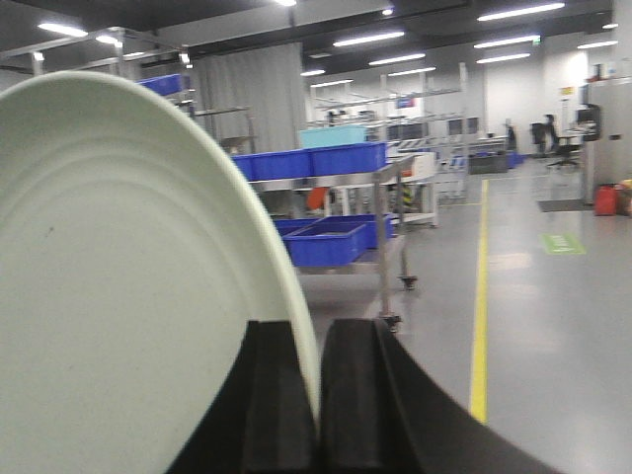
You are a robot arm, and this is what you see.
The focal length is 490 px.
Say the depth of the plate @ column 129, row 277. 6.4 in
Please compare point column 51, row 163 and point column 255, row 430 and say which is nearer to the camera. point column 255, row 430
